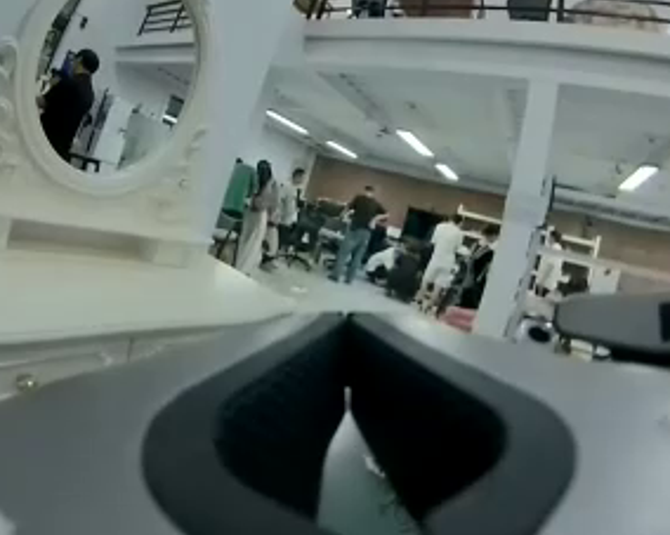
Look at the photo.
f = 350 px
[INFO] distance from camera to the table at (22,309): 0.48 m.
[INFO] depth at point (475,74): 2.38 m.
[INFO] far object point (444,177) vs point (395,38): Point (444,177).
[INFO] point (503,251) distance to camera: 2.40 m.
[INFO] more distant: point (83,279) or point (218,194): Point (218,194).
[INFO] d(the table at (22,309), point (83,279)): 0.20 m.
